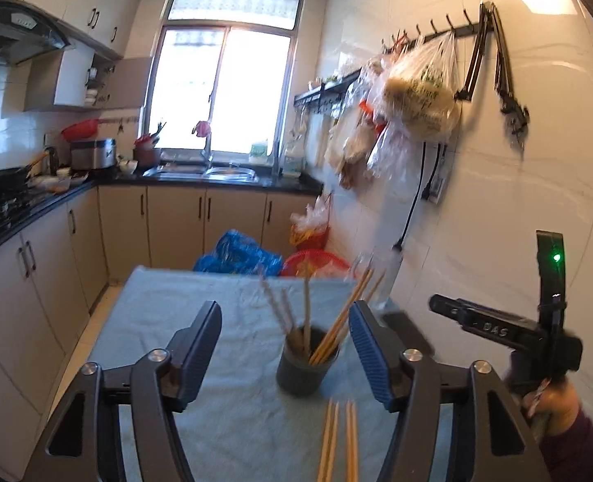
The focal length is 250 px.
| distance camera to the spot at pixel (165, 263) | 148.4 centimetres |
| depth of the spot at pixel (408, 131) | 61.2 centimetres |
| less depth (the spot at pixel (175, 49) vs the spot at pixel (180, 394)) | the spot at pixel (180, 394) |
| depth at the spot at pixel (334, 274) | 106.0 centimetres |
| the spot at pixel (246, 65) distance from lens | 165.5 centimetres |
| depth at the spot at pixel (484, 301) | 48.7 centimetres |
